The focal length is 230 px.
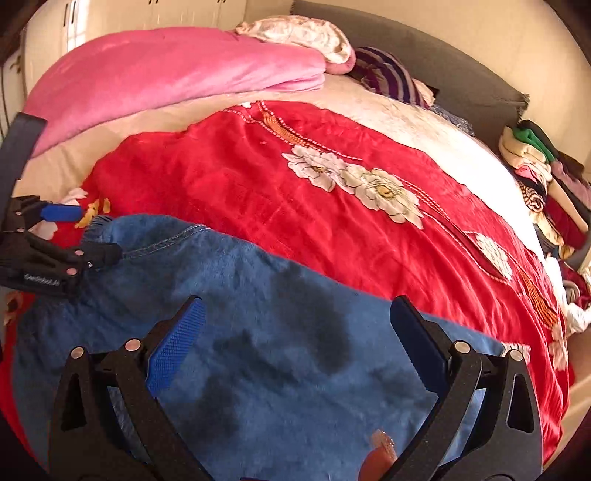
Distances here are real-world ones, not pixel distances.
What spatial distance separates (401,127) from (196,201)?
2.218 ft

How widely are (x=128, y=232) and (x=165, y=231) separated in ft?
0.12

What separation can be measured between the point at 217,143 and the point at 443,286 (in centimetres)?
33.2

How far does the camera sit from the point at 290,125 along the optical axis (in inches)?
14.71

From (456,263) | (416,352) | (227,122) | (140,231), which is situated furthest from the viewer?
(227,122)

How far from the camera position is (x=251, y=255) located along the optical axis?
163 mm

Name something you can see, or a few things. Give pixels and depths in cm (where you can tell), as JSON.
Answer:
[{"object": "pants", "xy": [259, 333], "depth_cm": 13.0}, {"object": "red blanket", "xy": [332, 207], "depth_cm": 24.0}, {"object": "purple striped garment", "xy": [392, 78], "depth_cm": 96.0}, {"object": "grey headboard", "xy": [425, 59]}]

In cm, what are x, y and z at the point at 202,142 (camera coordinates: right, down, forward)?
(-12.4, -12.6, 27.1)

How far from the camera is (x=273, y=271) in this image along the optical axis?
0.527 ft

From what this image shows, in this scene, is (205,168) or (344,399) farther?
(205,168)

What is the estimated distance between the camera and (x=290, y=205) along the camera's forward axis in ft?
0.73

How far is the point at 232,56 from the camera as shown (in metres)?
0.44

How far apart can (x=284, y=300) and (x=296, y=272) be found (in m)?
0.03

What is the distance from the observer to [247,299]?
142 millimetres

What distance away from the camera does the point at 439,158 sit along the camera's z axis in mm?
514

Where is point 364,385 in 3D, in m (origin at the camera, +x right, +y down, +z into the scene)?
(0.046, 0.099, 0.122)

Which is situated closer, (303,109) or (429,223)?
(429,223)

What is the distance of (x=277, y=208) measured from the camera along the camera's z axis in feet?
0.70
